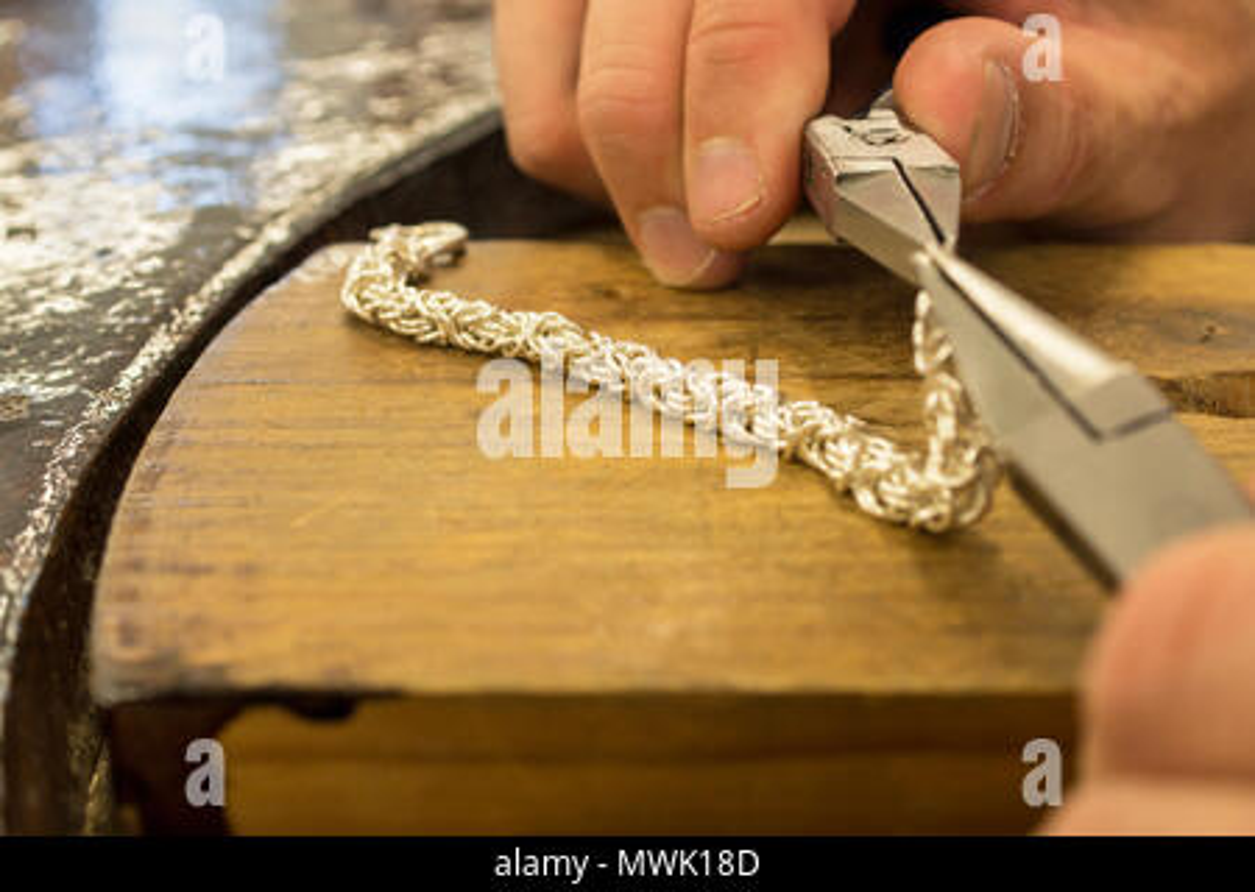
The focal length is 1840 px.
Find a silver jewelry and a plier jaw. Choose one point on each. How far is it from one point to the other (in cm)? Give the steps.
Silver jewelry: at (698, 391), depth ~ 27.5 cm
Plier jaw: at (882, 185), depth ~ 27.6 cm
Offset across the image ~ 4.2 cm
Depth offset = 27.6 - 27.5 = 0.1 cm
Straight-line distance = sqrt(offset across the image**2 + depth offset**2) = sqrt(4.2**2 + 0.1**2) = 4.2 cm
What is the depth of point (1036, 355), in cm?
23.0
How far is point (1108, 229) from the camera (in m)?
0.343
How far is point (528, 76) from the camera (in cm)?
33.7
